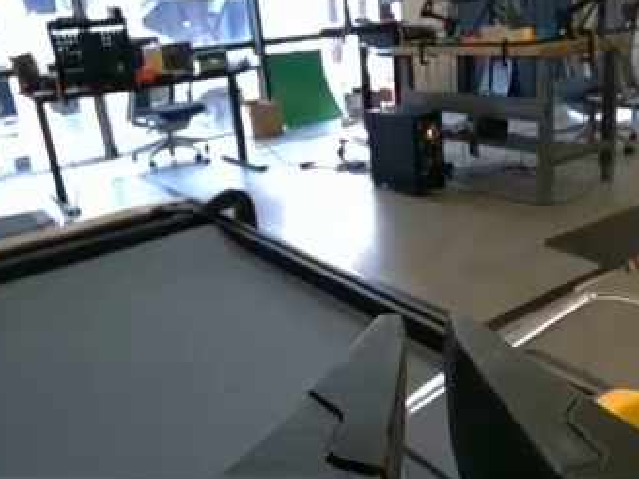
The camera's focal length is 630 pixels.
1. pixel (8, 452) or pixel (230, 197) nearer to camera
Pixel (8, 452)
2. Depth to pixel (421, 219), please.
3.07 m
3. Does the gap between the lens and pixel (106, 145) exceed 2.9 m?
Yep
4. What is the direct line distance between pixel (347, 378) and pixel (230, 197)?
0.74 m
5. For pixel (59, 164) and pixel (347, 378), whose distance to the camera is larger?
Pixel (59, 164)
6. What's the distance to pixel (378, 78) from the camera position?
4.41 m
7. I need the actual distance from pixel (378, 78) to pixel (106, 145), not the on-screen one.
1.89 m
